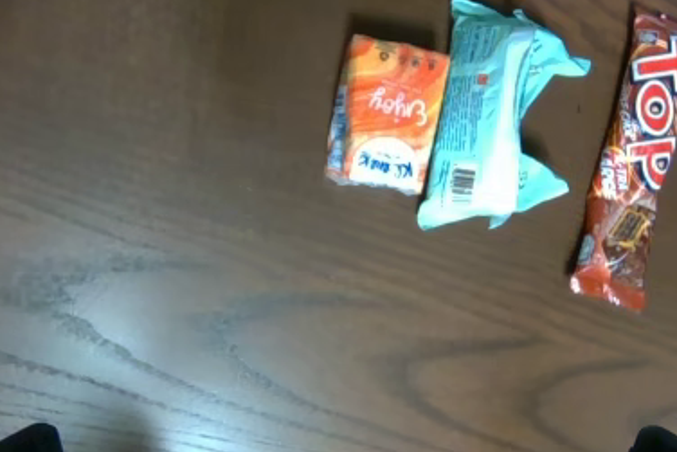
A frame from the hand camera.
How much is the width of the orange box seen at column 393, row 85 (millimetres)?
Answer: 53 mm
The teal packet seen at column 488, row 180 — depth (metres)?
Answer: 0.314 m
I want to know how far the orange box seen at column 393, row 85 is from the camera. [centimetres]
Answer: 29.7 cm
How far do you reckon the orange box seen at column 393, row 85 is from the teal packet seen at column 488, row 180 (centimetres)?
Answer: 7.2 cm
